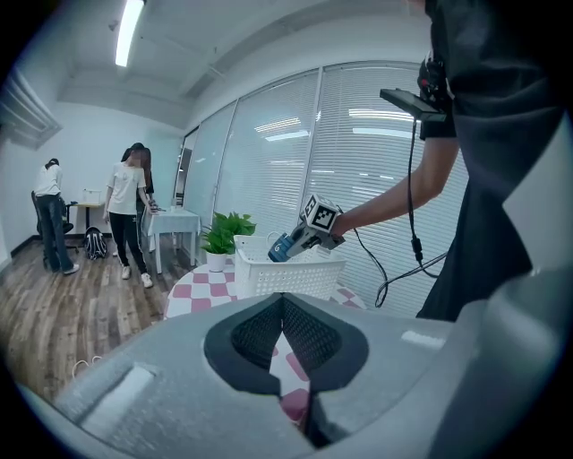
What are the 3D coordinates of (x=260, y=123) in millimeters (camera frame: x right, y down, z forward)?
(-233, -1029, 1134)

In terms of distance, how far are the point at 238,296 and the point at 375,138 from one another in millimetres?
1096

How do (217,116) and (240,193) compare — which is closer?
(240,193)

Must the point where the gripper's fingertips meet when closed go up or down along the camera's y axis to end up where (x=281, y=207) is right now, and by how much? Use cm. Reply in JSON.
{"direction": "up", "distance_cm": 20.3}

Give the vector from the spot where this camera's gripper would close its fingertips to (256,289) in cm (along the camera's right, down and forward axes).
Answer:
(-7.8, 10.0, 20.5)

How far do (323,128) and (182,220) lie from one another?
72.88 inches

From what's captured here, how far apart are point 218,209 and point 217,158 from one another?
68.7cm

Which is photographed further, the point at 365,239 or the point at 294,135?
the point at 294,135

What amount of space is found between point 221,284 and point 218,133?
196.4 centimetres

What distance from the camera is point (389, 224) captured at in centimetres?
65.5

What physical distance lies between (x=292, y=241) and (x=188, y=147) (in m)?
3.36

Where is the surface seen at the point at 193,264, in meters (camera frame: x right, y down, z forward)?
(-1.385, 0.561, 1.806)

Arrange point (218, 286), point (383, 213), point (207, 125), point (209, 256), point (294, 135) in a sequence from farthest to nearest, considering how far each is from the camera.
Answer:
point (207, 125)
point (294, 135)
point (209, 256)
point (218, 286)
point (383, 213)

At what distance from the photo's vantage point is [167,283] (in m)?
1.25

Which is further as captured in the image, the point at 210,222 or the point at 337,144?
the point at 210,222

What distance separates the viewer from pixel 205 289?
45.4 cm

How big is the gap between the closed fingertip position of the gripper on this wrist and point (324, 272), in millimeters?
325

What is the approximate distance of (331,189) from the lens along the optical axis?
32.36 inches

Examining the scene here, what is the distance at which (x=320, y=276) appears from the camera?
39.7 cm

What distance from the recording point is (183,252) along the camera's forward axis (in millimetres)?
2108

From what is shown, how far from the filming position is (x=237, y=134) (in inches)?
51.68

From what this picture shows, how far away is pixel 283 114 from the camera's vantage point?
999 millimetres

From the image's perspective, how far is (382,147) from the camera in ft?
2.11

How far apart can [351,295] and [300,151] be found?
98.1cm

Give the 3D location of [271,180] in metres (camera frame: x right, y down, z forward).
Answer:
(-0.104, -0.380, 1.062)

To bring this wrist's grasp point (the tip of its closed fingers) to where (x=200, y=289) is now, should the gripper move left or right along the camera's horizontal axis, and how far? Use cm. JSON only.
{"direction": "left", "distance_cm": 33.2}

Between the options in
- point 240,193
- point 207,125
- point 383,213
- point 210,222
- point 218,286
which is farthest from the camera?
point 207,125
